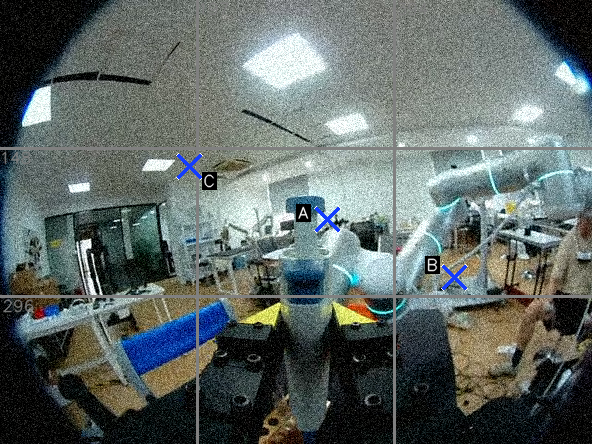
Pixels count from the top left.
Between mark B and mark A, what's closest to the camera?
mark B
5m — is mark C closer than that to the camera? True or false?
true
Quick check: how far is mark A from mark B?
4.07m
